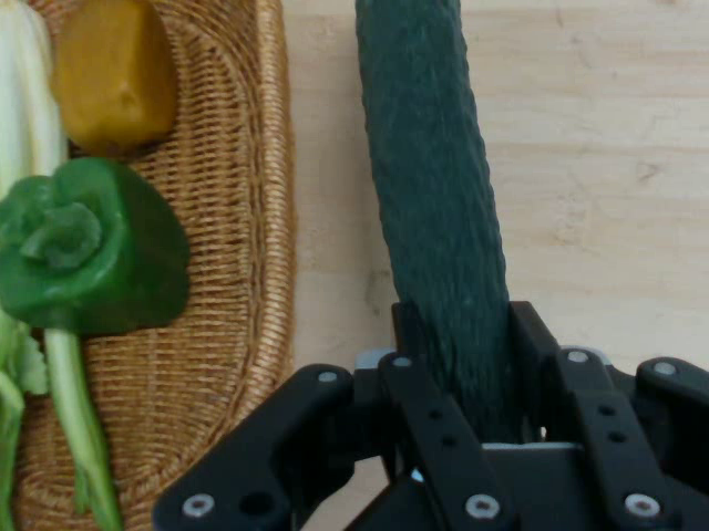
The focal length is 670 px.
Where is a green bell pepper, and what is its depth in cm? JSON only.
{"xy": [90, 249], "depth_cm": 27.0}
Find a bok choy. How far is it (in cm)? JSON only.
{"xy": [28, 111], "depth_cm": 36.6}
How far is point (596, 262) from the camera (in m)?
0.292
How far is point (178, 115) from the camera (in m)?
0.371
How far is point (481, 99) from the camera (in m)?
0.328
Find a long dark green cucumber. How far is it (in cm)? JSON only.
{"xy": [432, 188], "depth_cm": 19.4}
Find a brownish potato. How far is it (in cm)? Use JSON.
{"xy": [112, 72], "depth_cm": 33.1}
